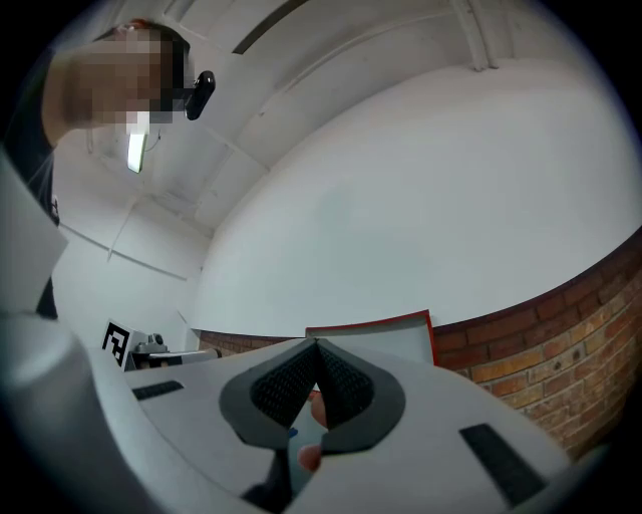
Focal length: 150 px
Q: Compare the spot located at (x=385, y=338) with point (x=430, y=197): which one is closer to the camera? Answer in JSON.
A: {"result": "spot located at (x=385, y=338)"}
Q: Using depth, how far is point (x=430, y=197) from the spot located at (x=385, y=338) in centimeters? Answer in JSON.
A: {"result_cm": 42.8}
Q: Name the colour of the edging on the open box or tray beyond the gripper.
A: Red
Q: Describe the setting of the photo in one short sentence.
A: It is an indoor room with a white wall above a low section of brickwork.
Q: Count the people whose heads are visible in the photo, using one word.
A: One
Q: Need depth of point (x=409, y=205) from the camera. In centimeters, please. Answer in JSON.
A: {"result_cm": 42.4}
